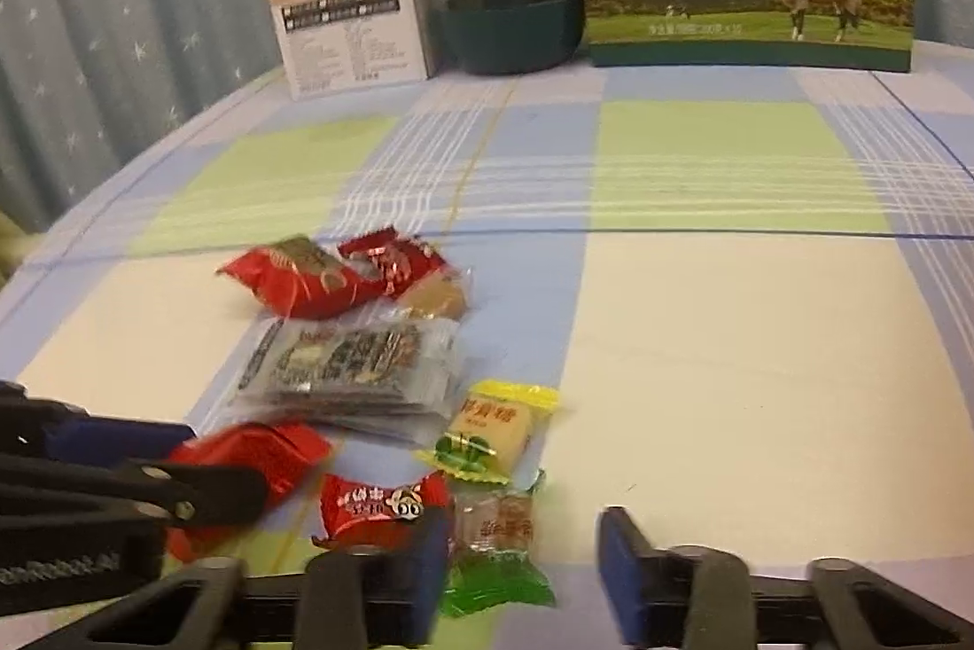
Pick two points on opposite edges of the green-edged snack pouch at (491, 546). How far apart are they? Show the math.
True span ≈ 3.2 cm
Opposite edges: (486, 490), (498, 604)
Apparent span = √((498 − 486)² + (604 − 490)²) = 115 px
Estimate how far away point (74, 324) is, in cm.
31.7
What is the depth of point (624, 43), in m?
0.48
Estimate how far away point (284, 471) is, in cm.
20.1
